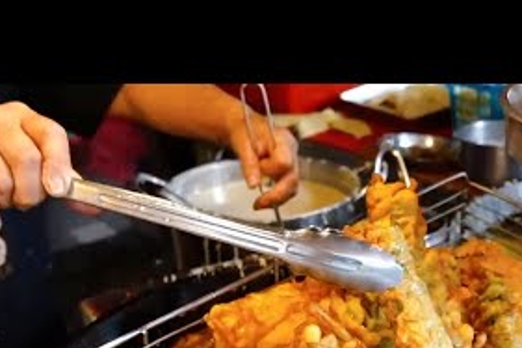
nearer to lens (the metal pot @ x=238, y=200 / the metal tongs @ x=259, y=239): metal tongs
